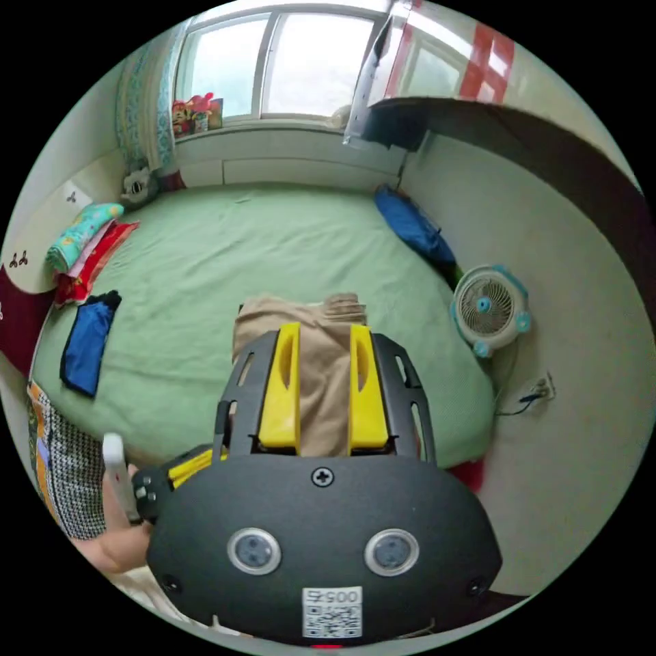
> Is the spot at (473,229) at a shallower depth than the spot at (439,424)? Answer yes or no.
no
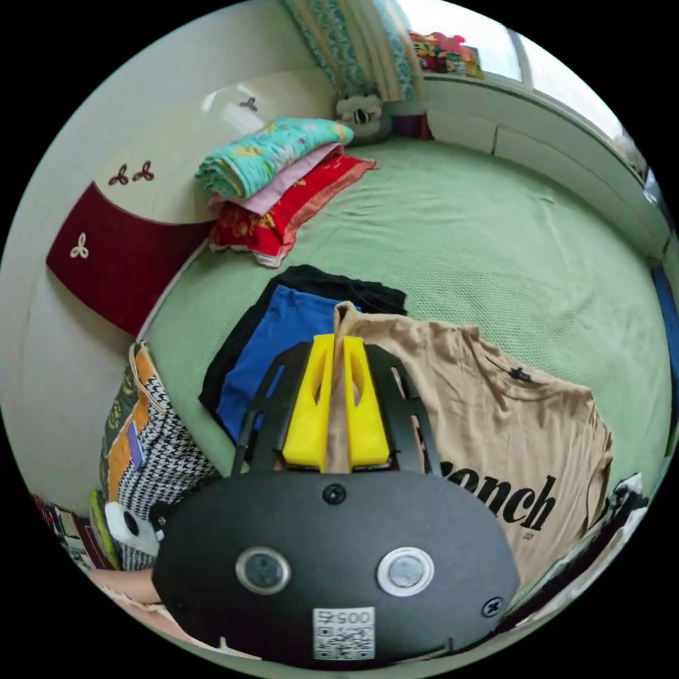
> Is the spot at (336,195) at a shallower depth than the spot at (474,270)? Answer yes or no.
no
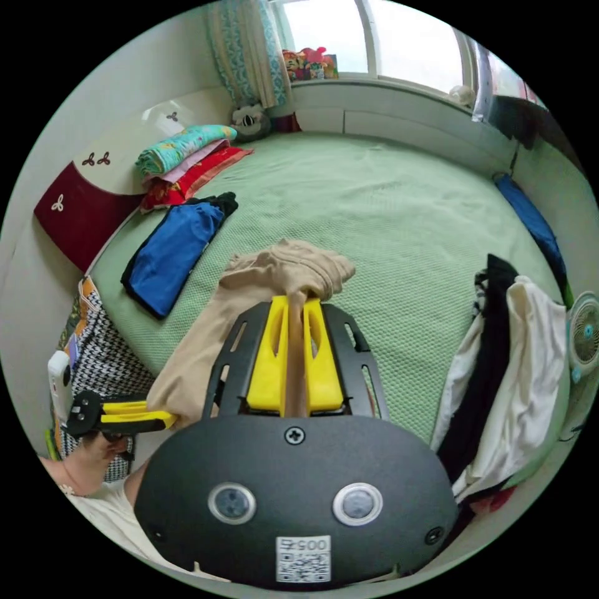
> Is the spot at (326,176) at a shallower depth than the spot at (312,230)? Answer yes or no.
no
